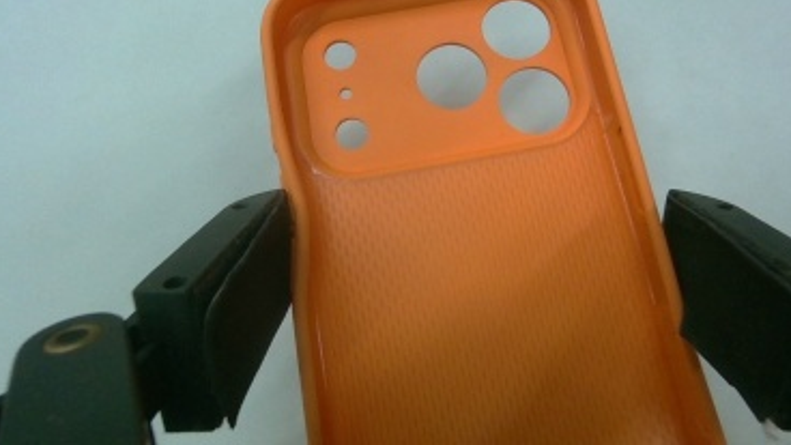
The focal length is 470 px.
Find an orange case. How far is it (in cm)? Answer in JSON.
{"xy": [489, 299], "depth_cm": 9.0}
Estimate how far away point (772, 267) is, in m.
0.062
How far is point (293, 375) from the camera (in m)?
0.126
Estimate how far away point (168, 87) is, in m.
0.164
